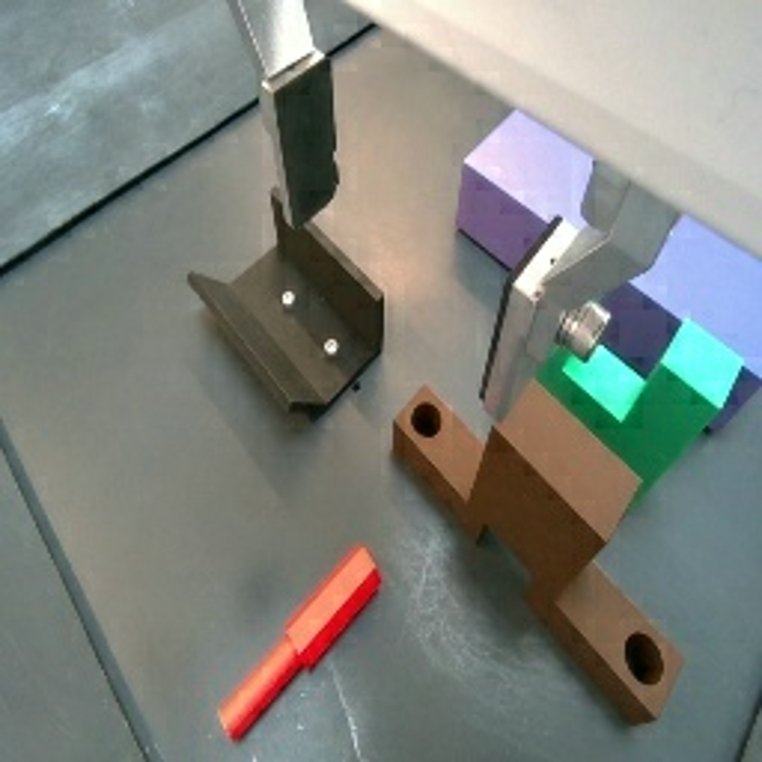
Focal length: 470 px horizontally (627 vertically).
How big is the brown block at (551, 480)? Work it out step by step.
Actual span: about 7.1 cm
Opposite edges: (500, 536), (593, 436)
Span in the image = sqrt((593 - 500)^2 + (536 - 436)^2) = 137 px
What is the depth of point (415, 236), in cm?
40.9
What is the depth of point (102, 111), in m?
0.42
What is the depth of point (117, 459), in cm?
31.9
